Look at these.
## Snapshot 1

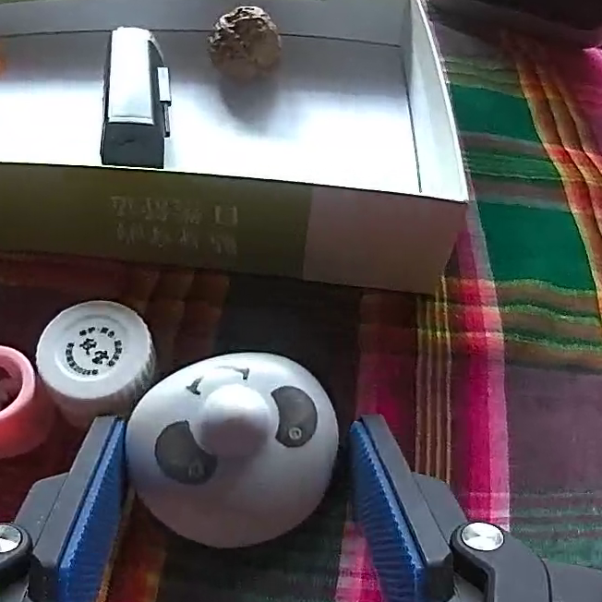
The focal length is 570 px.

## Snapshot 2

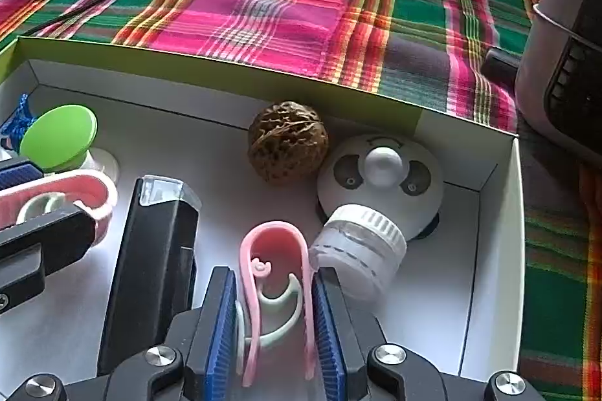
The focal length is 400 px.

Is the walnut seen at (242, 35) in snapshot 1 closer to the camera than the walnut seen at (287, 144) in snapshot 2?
no

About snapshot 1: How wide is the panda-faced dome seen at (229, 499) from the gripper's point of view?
4.5 cm

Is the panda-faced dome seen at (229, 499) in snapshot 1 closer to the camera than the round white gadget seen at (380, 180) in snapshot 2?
yes

